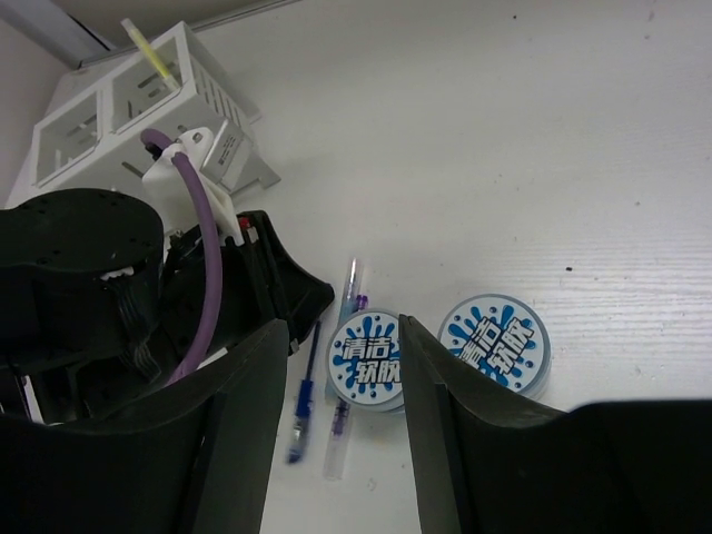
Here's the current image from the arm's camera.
Measure how far the surface at (x=493, y=290) and the yellow-green pen seen at (x=148, y=50) are from each other.
364 millimeters.
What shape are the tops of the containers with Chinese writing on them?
They are round.
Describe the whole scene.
Black gripper fingers reach in from the bottom of the view over a white tabletop, where two containers with blue and white labels sit near some pens. On the left is a black robotic device with a purple cable, and behind it stands a white holder with open compartments and a yellow pen-like item sticking out. The right side of the table is mostly empty, apart from a few small dark specks.
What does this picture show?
It shows a robot gripper's view of a white table with pens, two labelled containers, a white holder and another piece of black robotic equipment.
Measure the surface at (x=214, y=38) to the surface at (x=307, y=502), straight line.
593 millimeters.
